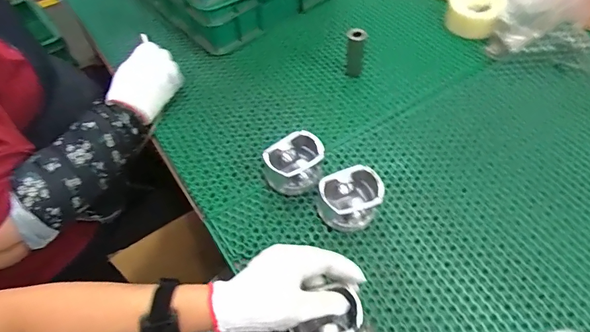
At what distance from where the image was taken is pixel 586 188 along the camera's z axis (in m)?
0.511

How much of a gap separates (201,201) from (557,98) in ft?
1.853

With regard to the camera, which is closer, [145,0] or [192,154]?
[192,154]

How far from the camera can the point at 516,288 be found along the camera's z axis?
440mm

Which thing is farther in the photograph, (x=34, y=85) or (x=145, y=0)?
(x=145, y=0)

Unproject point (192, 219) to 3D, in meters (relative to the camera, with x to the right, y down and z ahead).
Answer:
(-0.168, 0.088, 0.637)

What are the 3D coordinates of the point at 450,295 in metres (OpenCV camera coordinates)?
(0.176, 0.147, 0.438)

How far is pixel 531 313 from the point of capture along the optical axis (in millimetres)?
424

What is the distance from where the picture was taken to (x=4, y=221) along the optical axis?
0.461m

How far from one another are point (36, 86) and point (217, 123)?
0.929 feet

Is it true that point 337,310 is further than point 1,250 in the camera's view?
No

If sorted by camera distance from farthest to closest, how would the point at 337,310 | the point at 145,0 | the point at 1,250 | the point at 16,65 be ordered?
1. the point at 145,0
2. the point at 16,65
3. the point at 1,250
4. the point at 337,310

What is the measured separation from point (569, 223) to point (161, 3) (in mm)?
815

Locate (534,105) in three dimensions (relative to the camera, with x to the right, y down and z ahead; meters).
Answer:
(0.371, -0.094, 0.599)

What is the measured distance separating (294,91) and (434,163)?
0.832 ft

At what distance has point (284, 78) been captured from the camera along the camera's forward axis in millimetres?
665

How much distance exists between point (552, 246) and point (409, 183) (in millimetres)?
182

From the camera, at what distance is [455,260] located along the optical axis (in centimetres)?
46.2

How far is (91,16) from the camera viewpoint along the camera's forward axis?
0.992 metres

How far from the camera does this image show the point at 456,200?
512mm

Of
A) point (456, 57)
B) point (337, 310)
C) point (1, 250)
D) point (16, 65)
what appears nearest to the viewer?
point (337, 310)

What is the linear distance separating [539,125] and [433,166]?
0.185 m

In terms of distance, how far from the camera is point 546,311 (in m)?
0.424
